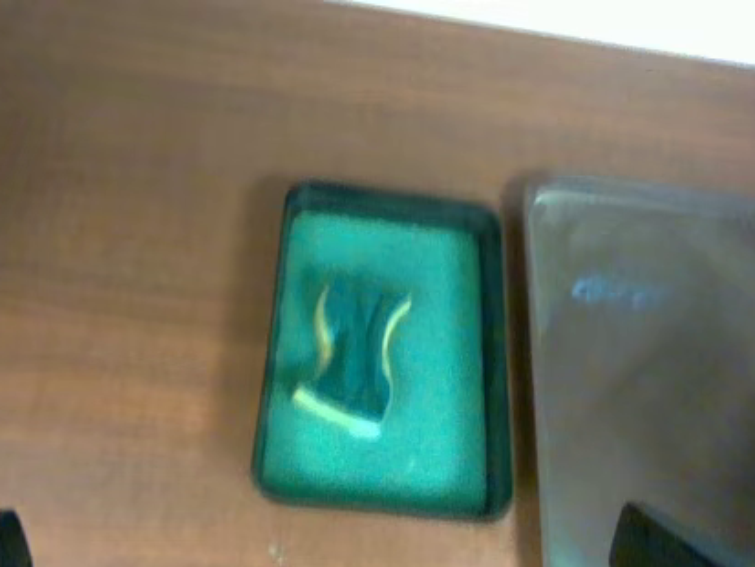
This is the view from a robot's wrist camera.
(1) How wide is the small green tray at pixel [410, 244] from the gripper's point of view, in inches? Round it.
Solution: Around 7 in, I'd say.
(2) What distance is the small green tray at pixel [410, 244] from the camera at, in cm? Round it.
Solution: That's 53 cm.
